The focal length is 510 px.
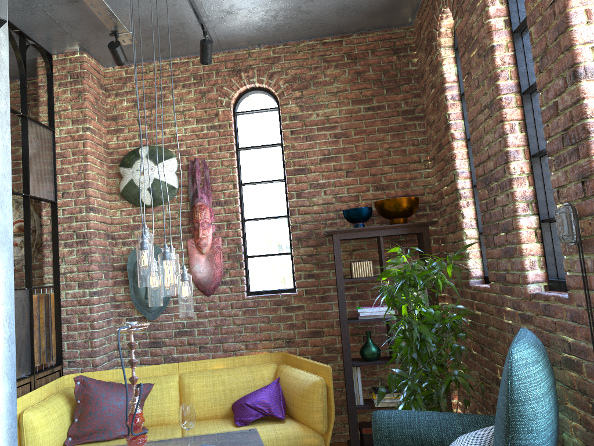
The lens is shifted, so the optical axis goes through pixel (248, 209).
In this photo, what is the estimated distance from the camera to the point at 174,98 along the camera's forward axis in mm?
4441

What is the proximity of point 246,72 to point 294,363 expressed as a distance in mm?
2417

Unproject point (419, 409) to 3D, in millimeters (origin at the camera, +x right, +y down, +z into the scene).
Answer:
(875, 1018, 2614)

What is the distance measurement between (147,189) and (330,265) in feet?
5.34

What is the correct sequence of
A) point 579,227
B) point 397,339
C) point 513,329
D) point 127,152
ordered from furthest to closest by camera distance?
point 127,152 → point 397,339 → point 513,329 → point 579,227

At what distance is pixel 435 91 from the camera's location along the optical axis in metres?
3.68

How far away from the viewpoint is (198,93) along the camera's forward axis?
173 inches

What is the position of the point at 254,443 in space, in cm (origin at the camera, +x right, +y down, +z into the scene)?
(4, 125, 273)

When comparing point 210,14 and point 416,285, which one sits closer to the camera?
point 416,285

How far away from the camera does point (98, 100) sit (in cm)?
438

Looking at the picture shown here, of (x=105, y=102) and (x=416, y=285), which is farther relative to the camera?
(x=105, y=102)

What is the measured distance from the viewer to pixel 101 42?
4093 mm

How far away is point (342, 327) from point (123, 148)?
238 cm

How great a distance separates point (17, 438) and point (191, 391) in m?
1.22

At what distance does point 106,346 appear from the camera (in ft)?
13.4

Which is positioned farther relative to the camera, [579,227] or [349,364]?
[349,364]

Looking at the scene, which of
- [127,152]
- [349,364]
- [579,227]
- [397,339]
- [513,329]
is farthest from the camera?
[127,152]

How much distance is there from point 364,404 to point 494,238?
1.64 metres

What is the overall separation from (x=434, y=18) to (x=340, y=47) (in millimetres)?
942

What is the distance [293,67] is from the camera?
4.31 meters

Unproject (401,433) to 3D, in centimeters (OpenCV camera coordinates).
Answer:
(73, 107, 244)

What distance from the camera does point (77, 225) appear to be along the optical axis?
13.3ft

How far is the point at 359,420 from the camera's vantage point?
3936 mm
